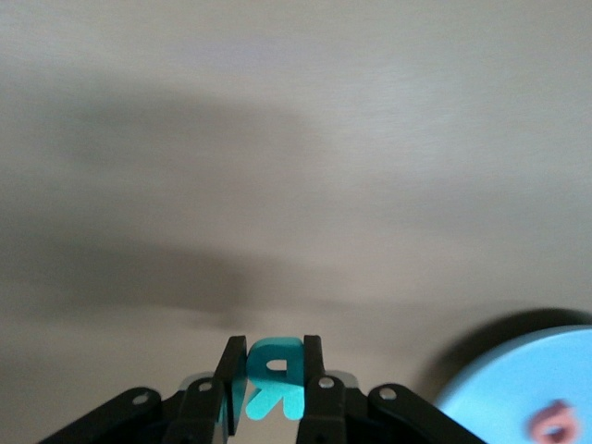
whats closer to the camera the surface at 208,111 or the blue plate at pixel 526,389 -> the surface at 208,111
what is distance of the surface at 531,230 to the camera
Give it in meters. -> approx. 0.219 meters
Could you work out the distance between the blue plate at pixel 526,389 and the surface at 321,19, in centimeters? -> approx. 27.3 centimeters
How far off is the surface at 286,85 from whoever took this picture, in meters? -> approx. 0.186 meters
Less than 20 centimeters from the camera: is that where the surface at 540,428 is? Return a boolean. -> false
